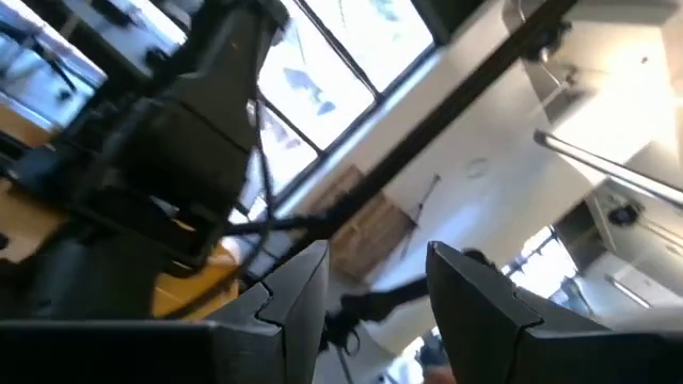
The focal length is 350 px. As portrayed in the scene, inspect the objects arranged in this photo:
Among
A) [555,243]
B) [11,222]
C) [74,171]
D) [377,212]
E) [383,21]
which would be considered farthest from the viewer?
[555,243]

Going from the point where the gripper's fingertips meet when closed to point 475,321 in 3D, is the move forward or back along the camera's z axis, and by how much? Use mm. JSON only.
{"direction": "back", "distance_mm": 36}

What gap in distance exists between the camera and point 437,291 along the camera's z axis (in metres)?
0.095

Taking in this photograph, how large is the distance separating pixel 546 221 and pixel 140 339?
3.985 m

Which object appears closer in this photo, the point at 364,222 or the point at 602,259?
the point at 364,222

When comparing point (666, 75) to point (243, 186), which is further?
point (666, 75)

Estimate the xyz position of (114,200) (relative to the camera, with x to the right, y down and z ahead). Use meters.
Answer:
(-0.124, 0.002, 0.184)

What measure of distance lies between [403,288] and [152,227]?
2.283ft

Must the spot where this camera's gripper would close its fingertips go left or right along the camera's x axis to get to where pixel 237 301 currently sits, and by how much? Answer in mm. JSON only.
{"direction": "left", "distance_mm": 31}

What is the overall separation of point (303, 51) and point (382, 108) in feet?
3.059

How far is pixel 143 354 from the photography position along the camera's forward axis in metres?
0.036

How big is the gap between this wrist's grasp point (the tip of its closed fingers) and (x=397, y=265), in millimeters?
3687

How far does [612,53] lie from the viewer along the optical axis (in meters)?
2.647

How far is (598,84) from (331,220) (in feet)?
11.156

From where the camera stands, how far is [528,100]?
3.316 meters

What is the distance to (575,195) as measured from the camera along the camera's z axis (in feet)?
11.001

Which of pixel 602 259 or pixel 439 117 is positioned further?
pixel 602 259

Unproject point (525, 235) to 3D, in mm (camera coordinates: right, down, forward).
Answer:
(1845, 405, 3506)

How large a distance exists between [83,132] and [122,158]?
0.366 meters

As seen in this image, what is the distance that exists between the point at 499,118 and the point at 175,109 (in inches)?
142.06

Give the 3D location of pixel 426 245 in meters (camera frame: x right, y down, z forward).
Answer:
(0.862, 0.533, 3.655)

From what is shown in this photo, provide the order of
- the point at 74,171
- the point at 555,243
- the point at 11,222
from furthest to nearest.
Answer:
the point at 555,243, the point at 74,171, the point at 11,222

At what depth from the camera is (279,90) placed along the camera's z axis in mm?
3343

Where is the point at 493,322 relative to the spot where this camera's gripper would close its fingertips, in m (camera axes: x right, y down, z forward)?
(0.019, 0.006, -0.043)

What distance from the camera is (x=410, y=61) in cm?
348.3

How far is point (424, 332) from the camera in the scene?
3370 mm

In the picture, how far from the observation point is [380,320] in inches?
31.98
